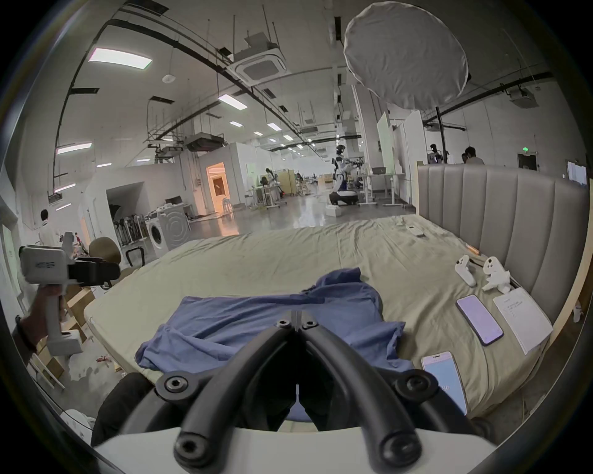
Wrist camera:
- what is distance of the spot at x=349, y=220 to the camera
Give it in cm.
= 297.5
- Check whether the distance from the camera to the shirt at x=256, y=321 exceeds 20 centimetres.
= Yes.
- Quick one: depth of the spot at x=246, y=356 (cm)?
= 6.2
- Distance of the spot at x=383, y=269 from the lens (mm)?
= 556
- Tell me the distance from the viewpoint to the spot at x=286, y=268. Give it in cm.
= 69.6
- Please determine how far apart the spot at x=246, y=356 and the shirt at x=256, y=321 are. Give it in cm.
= 41.7
